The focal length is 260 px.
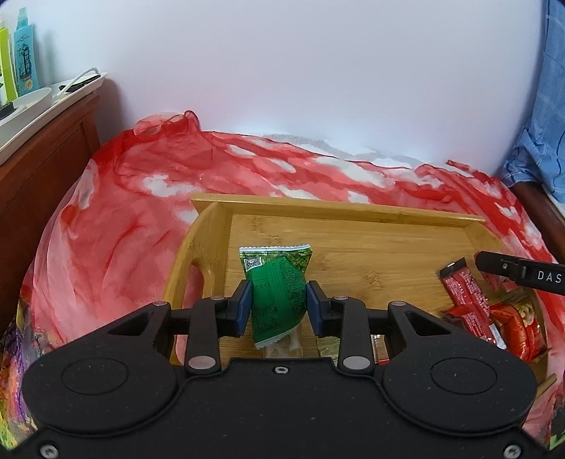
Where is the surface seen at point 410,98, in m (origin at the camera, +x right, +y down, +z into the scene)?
(0.255, -0.246, 0.434)

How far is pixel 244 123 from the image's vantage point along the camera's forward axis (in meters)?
0.469

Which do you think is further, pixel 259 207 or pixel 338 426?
pixel 259 207

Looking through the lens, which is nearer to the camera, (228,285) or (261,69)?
(228,285)

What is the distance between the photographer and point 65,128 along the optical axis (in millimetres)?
261

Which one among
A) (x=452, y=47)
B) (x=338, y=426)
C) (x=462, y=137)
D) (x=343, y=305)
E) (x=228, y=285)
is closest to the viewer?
(x=338, y=426)

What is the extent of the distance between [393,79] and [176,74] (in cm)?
39.9

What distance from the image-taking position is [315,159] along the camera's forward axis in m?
0.397

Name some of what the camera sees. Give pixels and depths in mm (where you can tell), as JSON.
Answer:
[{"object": "wooden tray", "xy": [335, 208], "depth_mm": 266}, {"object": "wooden cabinet", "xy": [46, 155]}, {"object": "red round packet", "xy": [519, 317]}, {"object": "green snack packet", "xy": [278, 289], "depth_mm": 145}]

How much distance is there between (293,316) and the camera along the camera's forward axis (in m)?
0.145

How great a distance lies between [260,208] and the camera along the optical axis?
0.259 metres

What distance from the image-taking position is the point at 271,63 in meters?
0.393

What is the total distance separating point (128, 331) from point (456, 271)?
27.5cm

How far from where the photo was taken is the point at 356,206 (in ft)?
0.890

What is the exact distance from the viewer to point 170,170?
334mm

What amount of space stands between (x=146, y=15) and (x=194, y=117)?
227 mm

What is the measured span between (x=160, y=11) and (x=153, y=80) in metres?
0.135

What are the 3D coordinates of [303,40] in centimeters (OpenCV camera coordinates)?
(3.7, -30.7, 36.4)
